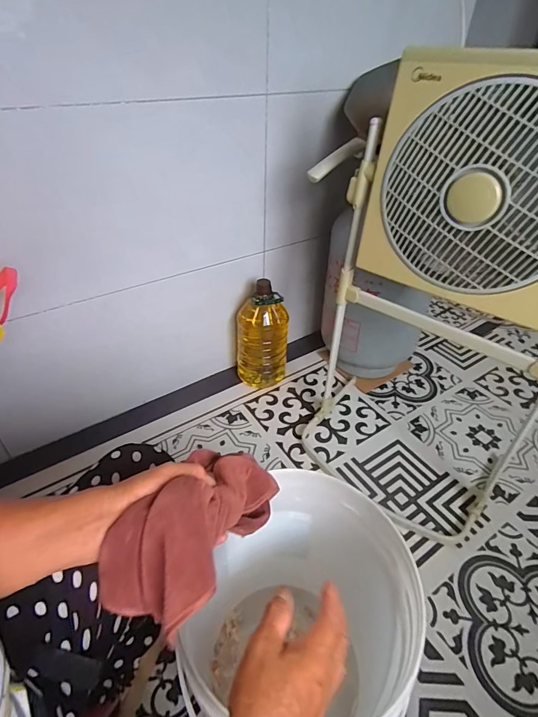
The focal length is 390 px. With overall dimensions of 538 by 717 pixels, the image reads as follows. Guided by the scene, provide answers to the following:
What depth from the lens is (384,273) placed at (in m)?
0.799

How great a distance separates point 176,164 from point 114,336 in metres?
0.463

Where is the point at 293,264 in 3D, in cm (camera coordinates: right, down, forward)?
(7.6, -29.9, 121.5)

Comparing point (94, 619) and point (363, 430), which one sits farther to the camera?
point (363, 430)

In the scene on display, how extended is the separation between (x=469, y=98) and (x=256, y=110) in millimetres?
475

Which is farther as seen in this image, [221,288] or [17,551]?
[221,288]

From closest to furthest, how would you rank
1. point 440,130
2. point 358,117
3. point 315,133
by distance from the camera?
point 440,130 → point 358,117 → point 315,133

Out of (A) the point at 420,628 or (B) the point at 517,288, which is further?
(B) the point at 517,288

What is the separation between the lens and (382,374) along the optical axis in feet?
4.262

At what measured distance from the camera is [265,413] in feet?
3.899

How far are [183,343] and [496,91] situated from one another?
0.943 metres

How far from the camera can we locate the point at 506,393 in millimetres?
1276

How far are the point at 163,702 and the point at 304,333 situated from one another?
103.7 centimetres

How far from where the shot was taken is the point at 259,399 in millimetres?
1230

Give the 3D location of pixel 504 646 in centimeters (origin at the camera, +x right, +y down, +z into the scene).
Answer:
(43.1, 52.6, 76.8)

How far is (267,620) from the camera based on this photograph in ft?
1.123

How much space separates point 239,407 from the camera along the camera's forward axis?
119.9 centimetres

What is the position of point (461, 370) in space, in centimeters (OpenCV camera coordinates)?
(65.0, 3.3, 135.4)

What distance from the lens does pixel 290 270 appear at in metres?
1.219

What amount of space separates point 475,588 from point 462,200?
761mm

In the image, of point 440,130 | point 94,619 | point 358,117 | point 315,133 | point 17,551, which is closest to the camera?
point 17,551

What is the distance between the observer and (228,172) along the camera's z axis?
0.986 metres

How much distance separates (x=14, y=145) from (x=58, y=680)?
0.823 meters
